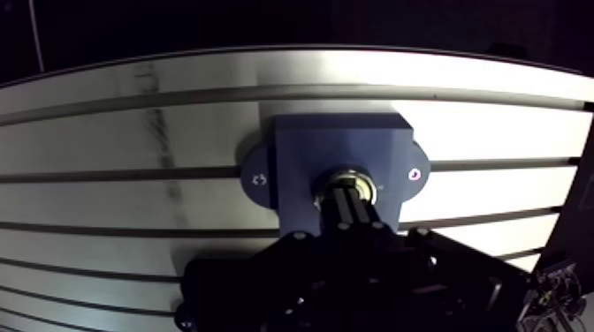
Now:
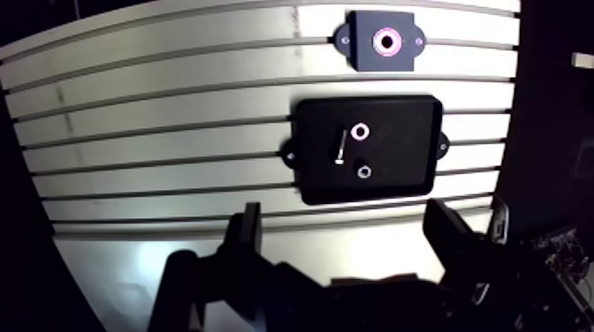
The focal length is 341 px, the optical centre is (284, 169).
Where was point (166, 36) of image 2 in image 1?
out of view
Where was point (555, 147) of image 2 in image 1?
hidden
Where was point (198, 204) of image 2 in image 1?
out of view
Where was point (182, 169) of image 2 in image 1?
[61, 307]
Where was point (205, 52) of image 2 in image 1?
[40, 178]
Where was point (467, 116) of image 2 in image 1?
hidden
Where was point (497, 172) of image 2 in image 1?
hidden
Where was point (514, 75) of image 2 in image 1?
[564, 204]
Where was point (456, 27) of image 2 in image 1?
[493, 138]
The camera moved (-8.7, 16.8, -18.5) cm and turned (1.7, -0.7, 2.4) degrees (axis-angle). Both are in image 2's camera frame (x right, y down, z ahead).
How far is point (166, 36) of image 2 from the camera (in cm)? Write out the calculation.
Same point in image 1: out of view, so can't triangulate
Depth ≈ 38.4 cm
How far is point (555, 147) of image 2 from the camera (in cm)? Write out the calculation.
Same point in image 1: hidden, so can't triangulate
Depth ≈ 152.2 cm
